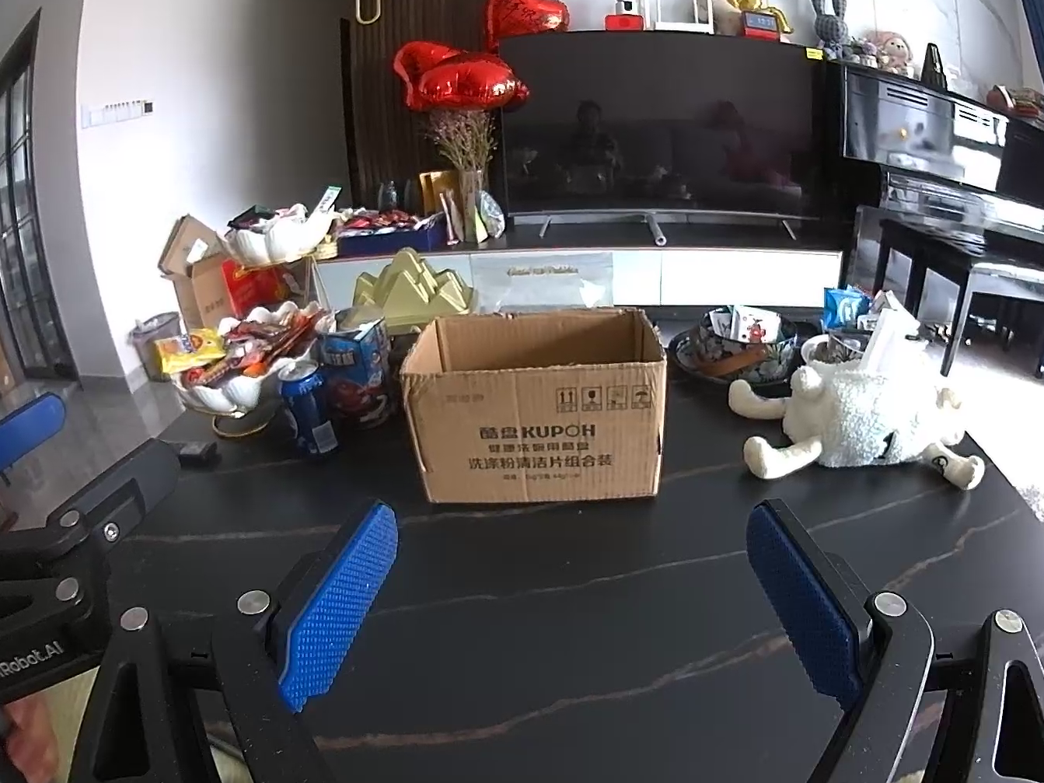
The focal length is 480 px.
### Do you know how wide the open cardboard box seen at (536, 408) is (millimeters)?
About 232 millimeters across.

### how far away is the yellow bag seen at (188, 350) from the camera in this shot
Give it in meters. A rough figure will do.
I'd say 0.54 meters.

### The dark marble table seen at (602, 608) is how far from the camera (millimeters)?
Depth: 355 millimeters.

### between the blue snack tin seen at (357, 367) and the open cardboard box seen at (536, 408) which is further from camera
The blue snack tin is further.

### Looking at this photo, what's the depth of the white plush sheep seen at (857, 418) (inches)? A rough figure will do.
It's 18 inches away.

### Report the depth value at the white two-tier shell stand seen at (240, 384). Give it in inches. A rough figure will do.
The camera is 19 inches from the white two-tier shell stand seen at (240, 384).

